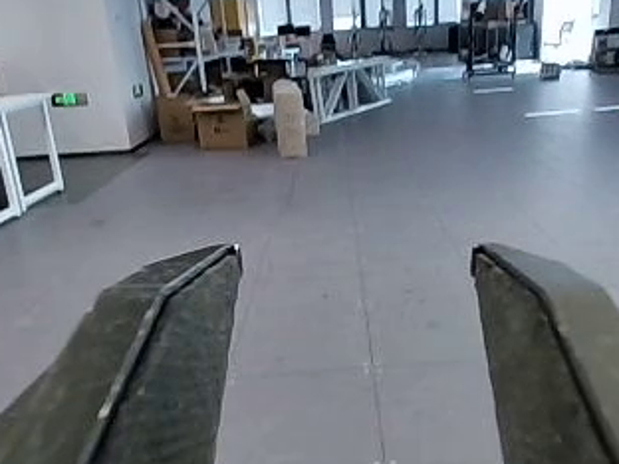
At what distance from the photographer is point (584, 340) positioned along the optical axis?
0.064 meters

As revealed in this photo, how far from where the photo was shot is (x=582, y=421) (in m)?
0.058

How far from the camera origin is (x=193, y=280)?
0.084m

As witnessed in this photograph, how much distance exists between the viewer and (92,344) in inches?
2.77

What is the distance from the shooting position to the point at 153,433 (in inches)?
2.75

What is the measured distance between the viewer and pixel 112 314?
7.5 cm

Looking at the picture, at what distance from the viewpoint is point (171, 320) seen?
0.248 ft
